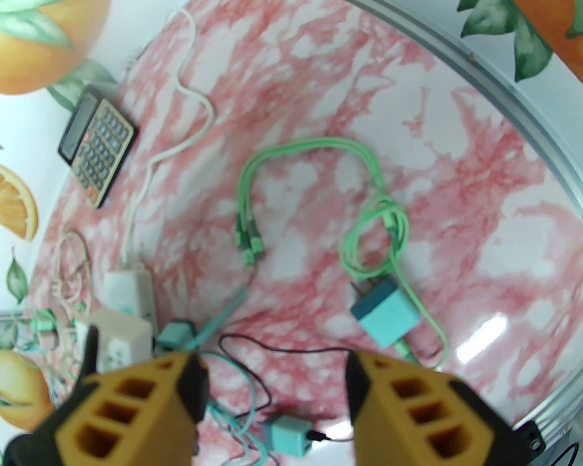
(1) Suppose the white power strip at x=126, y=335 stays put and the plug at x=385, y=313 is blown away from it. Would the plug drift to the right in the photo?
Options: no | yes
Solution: yes
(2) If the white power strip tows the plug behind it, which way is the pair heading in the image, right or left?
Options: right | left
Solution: left
